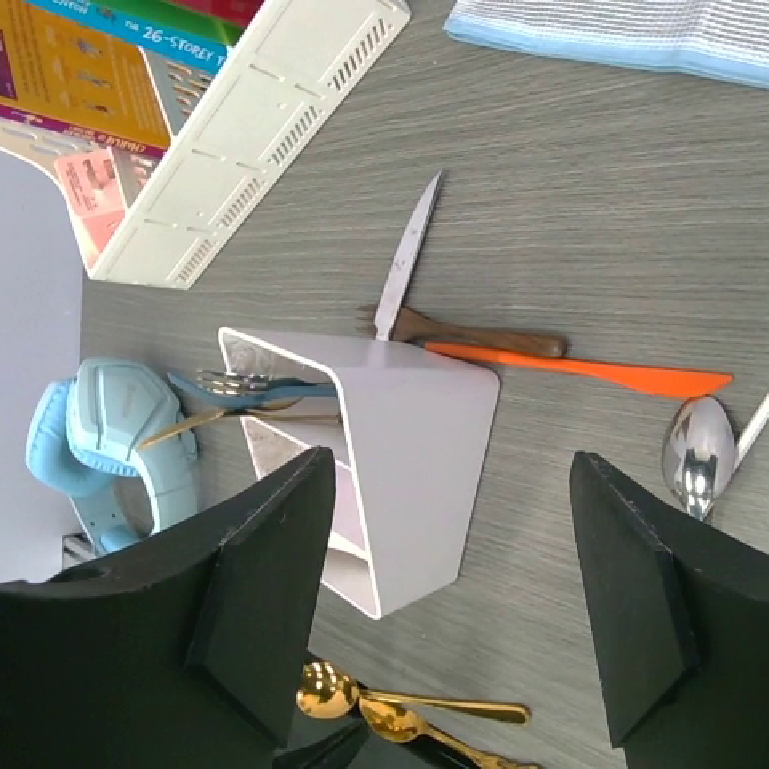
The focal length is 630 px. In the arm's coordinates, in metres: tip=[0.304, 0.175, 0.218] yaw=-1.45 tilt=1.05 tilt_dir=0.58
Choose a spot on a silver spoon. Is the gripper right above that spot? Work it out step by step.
Silver spoon: at (699, 457)
Where the gripper would land: (705, 428)
Gap right in the picture ≈ -0.003 m
Gap up in the picture ≈ -0.014 m
Picture right, in the arm's axes = (cos(yaw), sin(yaw)) = (cos(-1.45), sin(-1.45)) = (0.121, -0.993)
Picture up, in the arm's axes = (-sin(yaw), cos(yaw)) = (0.993, 0.121)
Move = gap right × picture right + gap up × picture up = -0.003 × (0.121, -0.993) + (-0.014) × (0.993, 0.121) = (-0.014, 0.001) m
New position = tip + move = (0.304, 0.175) + (-0.014, 0.001) = (0.290, 0.176) m
Length of the move = √((-0.014)² + 0.001²) = 0.014 m
Lined up (within 0.02 m)? 0.014 < 0.02, so yes
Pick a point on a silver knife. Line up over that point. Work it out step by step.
Silver knife: at (406, 255)
Where the gripper would land: (705, 428)
Gap right in the picture ≈ -0.191 m
Gap up in the picture ≈ 0.108 m
Picture right, in the arm's axes = (cos(yaw), sin(yaw)) = (cos(-1.45), sin(-1.45)) = (0.121, -0.993)
Picture up, in the arm's axes = (-sin(yaw), cos(yaw)) = (0.993, 0.121)
Move = gap right × picture right + gap up × picture up = -0.191 × (0.121, -0.993) + 0.108 × (0.993, 0.121) = (0.084, 0.203) m
New position = tip + move = (0.304, 0.175) + (0.084, 0.203) = (0.388, 0.378) m
Length of the move = √(0.084² + 0.203²) = 0.220 m
Lined up already (within 0.02 m)? 0.220 ≥ 0.02, so no
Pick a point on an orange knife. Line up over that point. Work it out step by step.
Orange knife: at (670, 383)
Where the gripper would land: (705, 428)
Gap right in the picture ≈ -0.018 m
Gap up in the picture ≈ 0.022 m
Picture right, in the arm's axes = (cos(yaw), sin(yaw)) = (cos(-1.45), sin(-1.45)) = (0.121, -0.993)
Picture up, in the arm's axes = (-sin(yaw), cos(yaw)) = (0.993, 0.121)
Move = gap right × picture right + gap up × picture up = -0.018 × (0.121, -0.993) + 0.022 × (0.993, 0.121) = (0.020, 0.021) m
New position = tip + move = (0.304, 0.175) + (0.020, 0.021) = (0.324, 0.196) m
Length of the move = √(0.020² + 0.021²) = 0.029 m
Lined up already (within 0.02 m)? 0.029 ≥ 0.02, so no
